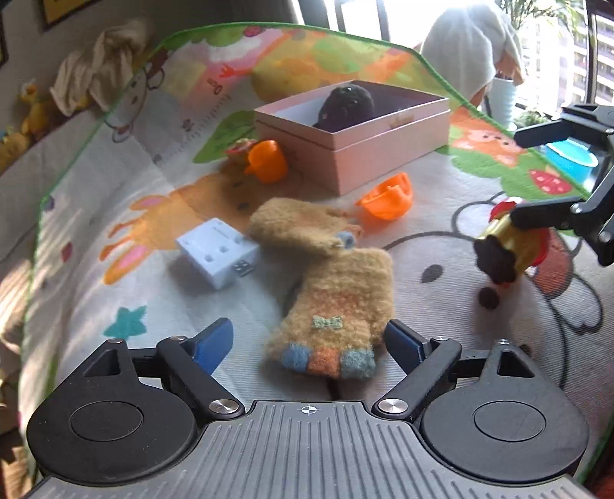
From the viewpoint of this photo, the spot at pixel (89, 84) is 666 millimetres away.
Between the pink box at (384, 154) and the fuzzy tan glove at (338, 303), the distance is 194 millimetres.
The photo places the colourful mat at (115, 230) at a depth of 321 millimetres.
Depth comparison of the white block at (217, 251) and the dark plush toy at (347, 104): the farther is the dark plush toy.
Depth-wise, the spot at pixel (414, 16) exceeds the fuzzy tan glove at (338, 303) by 1645 millimetres.
Comparing how far the pink box at (384, 154) and the spot at pixel (102, 222) are from the camera, the nearer is the pink box at (384, 154).
From the camera's viewpoint, the farther of the spot at pixel (110, 321) and the spot at pixel (305, 84) is the spot at pixel (305, 84).
The extra depth of the spot at pixel (522, 110) over the spot at pixel (502, 95) is 180 millimetres.
